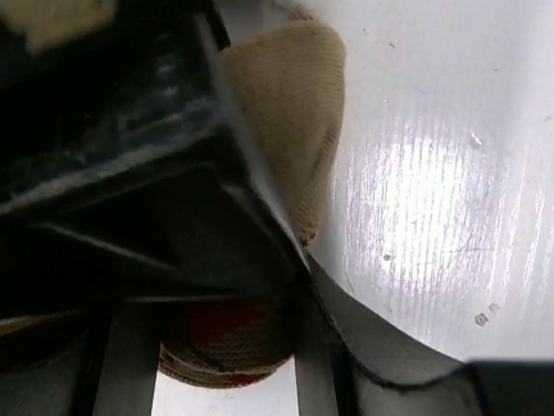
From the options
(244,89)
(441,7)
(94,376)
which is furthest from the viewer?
(441,7)

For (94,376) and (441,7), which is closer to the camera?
(94,376)

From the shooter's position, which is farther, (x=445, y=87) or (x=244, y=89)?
(x=445, y=87)

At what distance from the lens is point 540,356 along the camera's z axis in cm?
16.1

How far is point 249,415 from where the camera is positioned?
171mm

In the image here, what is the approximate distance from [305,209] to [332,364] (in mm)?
61

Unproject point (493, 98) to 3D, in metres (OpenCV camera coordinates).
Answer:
(0.062, -0.031, 0.146)

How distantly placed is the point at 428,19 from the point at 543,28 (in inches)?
1.23

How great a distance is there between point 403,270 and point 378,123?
4.6 cm

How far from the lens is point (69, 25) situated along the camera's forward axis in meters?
0.05

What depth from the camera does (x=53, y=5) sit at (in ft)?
0.14

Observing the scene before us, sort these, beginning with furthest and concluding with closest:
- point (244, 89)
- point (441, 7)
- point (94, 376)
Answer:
1. point (441, 7)
2. point (244, 89)
3. point (94, 376)

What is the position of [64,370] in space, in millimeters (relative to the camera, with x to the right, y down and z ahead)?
(-28, 21, 64)

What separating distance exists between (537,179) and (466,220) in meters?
0.02

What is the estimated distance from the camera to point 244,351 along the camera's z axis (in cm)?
12.2

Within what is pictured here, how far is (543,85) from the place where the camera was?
144mm

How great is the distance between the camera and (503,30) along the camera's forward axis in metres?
0.14

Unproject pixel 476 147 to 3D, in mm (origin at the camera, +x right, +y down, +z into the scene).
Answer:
(58, -18, 149)

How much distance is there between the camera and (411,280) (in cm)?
15.8

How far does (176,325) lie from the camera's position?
0.12 metres

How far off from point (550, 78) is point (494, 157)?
0.086 feet

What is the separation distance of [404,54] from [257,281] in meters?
0.08
